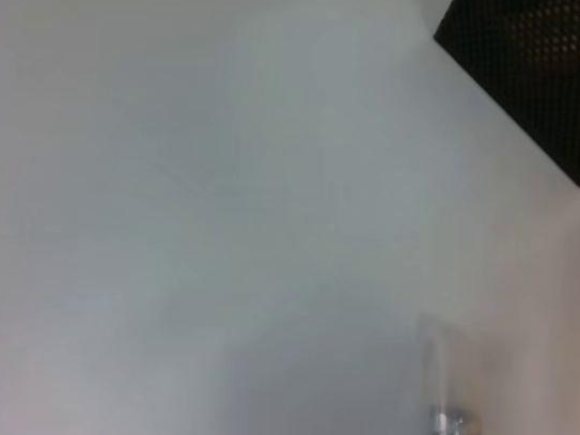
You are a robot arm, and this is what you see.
**From where the camera sits, does the spot at 510,168 lie nearer than the point at 545,57? (yes/no)**
no

**Tell me the distance from the viewpoint to the spot at 135,303. Report lengths in cm.**
19.5 cm

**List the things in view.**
Pale surface, black mesh-like object, clear piece with shiny metallic part

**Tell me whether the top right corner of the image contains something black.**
Yes, it does.

**Find the real distance, not the image one, between the spot at 202,235 and the point at 445,422. Report lengths in cm.**
9.2 cm

**Next, the distance between the spot at 463,276 and the point at 545,57. Report lengths in cm.**
6.9 cm

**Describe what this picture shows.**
A blurry view of a plain pale grey surface, with part of a black mesh-like object in the top right corner and a clear piece with a shiny metallic bit near the bottom right.

